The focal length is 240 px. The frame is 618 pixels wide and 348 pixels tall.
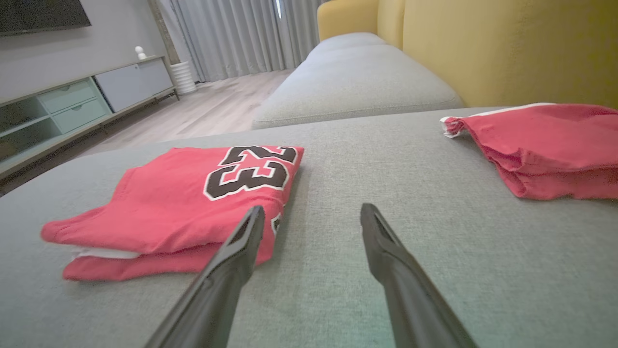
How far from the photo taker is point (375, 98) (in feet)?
1.866

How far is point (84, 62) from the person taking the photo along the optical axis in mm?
2051

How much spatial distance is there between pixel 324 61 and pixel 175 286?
1.049 meters

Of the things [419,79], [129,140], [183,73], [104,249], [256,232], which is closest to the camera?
[256,232]

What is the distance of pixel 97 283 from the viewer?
19.6 centimetres

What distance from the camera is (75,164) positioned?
0.462 metres

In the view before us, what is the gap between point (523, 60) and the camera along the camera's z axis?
43.0 cm

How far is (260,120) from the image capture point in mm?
626

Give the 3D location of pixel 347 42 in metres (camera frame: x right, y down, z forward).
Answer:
(0.257, -1.023, 1.604)

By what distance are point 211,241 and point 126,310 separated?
0.085m

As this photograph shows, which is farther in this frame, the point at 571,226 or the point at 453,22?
the point at 453,22

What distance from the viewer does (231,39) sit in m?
3.315

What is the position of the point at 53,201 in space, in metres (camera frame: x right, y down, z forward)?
(-0.369, 0.013, 0.326)

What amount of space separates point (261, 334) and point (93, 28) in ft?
10.676

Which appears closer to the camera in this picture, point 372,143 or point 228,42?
point 372,143

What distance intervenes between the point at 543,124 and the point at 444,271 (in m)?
0.186

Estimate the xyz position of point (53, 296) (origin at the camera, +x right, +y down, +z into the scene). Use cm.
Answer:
(-22.3, 9.0, 19.5)

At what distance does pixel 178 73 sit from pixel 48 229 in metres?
3.381

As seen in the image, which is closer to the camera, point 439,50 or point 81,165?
point 81,165

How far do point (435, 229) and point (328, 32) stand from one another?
9.005ft

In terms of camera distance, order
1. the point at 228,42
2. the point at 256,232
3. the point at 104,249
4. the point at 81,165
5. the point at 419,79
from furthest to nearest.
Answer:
the point at 228,42 > the point at 419,79 > the point at 81,165 > the point at 104,249 > the point at 256,232

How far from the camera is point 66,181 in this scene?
0.385 m

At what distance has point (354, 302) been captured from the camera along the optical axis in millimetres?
153
